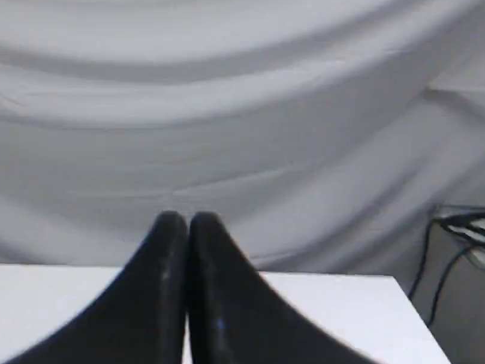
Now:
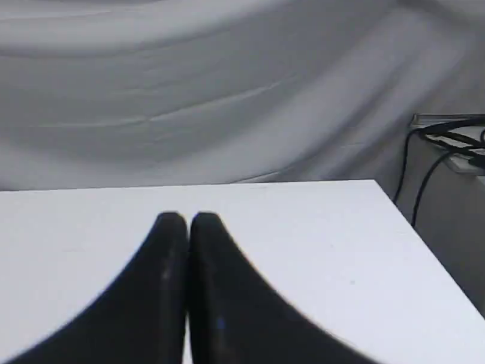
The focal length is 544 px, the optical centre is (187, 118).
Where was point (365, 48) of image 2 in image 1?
[387, 136]
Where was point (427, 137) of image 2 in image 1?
[449, 227]
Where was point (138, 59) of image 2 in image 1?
[164, 134]
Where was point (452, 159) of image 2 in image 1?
[474, 253]
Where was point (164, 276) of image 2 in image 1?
on the gripper
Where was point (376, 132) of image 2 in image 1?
[396, 220]
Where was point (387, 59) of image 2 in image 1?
[409, 147]
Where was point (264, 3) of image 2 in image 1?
[289, 89]
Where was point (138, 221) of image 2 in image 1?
hidden
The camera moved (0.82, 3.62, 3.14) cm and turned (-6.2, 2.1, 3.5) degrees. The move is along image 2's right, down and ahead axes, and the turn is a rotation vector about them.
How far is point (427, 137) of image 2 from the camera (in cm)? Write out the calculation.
Same point in image 1: (449, 227)
Lens distortion: small
Without the rotation = (449, 227) rotated by (6.2, -2.1, -3.5) degrees = (426, 151)
Disparity in y = 151 - 137 = 14 px
Pixels from centre = 151 - 118 = 33 px
Depth = (focal length * move down - pixels from centre * move ahead) / disparity = (544 * 3.62 - 33 * 3.14) / 14 = (1969.28 - 103.62) / 14 = 1865.66 / 14 = 133.3 cm
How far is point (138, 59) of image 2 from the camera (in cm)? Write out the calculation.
Same point in image 1: (164, 134)
Lens distortion: small
Without the rotation = (164, 134) rotated by (6.2, -2.1, -3.5) degrees = (143, 77)
Disparity in y = 77 - 59 = 18 px
Pixels from centre = 77 - 118 = -41 px
Depth = (focal length * move down - pixels from centre * move ahead) / disparity = (544 * 3.62 - (-41) * 3.14) / 18 = (1969.28 - (-128.74)) / 18 = 2098.02 / 18 = 116.6 cm
